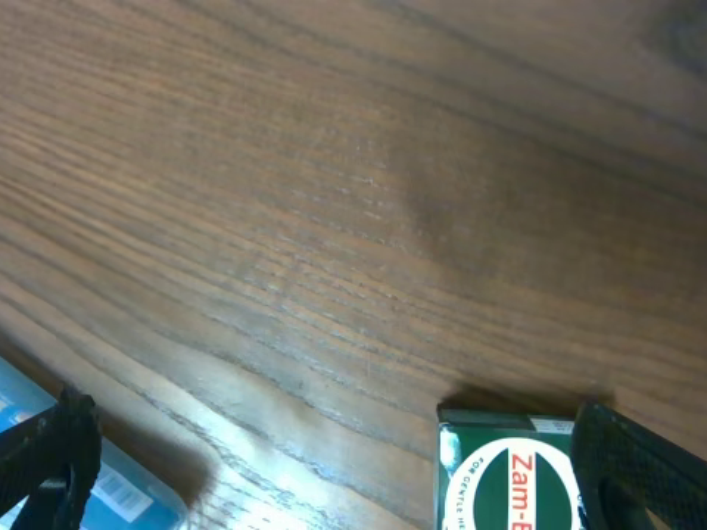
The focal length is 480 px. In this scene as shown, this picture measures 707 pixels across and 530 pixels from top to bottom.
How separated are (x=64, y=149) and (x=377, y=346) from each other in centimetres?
18.9

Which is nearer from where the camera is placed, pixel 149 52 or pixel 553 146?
pixel 553 146

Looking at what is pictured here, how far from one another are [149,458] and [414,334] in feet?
0.464

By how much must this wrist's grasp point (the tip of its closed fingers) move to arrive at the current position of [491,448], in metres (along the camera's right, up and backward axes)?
(0.056, -0.035, -0.089)

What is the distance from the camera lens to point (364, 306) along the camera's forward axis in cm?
21.8

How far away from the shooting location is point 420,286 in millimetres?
215

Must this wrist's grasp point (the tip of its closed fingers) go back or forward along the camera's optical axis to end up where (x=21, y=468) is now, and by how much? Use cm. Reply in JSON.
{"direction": "back", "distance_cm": 3.0}

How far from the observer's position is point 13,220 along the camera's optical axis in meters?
0.242

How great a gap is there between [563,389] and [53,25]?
1.008 feet

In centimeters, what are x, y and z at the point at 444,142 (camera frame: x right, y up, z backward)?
(4.1, 5.5, -21.6)

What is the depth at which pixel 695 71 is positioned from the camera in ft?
0.670

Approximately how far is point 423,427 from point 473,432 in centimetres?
3.2

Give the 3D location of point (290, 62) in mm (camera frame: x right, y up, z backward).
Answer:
(-30, 97, -226)

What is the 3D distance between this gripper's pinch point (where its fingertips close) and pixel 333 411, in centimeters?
12.7

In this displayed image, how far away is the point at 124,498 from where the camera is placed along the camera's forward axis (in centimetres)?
20.6

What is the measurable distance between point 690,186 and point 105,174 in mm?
268

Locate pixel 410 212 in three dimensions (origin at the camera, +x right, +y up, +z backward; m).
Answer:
(0.025, 0.024, -0.217)

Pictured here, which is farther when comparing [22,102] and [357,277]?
[22,102]

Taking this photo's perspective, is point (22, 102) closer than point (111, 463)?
No

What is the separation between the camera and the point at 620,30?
20.8 cm

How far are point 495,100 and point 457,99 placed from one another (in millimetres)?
17

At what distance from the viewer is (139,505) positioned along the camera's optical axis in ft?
0.679

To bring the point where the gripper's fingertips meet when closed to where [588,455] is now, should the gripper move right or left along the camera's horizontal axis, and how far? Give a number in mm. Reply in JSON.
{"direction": "right", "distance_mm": 50}

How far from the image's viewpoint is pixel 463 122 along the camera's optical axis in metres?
0.215

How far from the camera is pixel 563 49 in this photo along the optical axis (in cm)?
21.1
